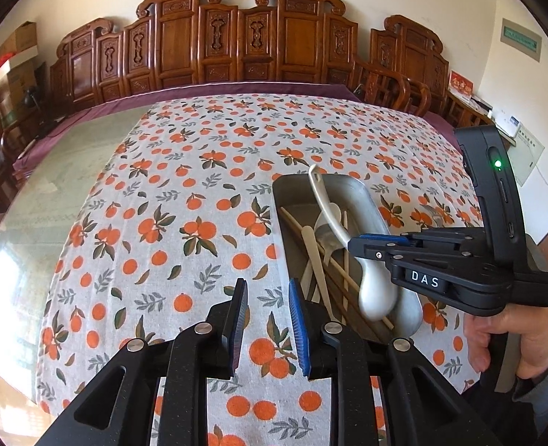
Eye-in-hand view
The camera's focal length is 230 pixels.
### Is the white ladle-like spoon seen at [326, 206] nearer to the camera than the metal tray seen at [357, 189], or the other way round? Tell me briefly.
Looks like the white ladle-like spoon.

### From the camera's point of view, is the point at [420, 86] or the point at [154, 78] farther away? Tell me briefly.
It would be the point at [154, 78].

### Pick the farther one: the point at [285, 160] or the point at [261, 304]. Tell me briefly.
The point at [285, 160], it's more distant.

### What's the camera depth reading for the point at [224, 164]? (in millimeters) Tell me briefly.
It's roughly 368 mm from the lens.

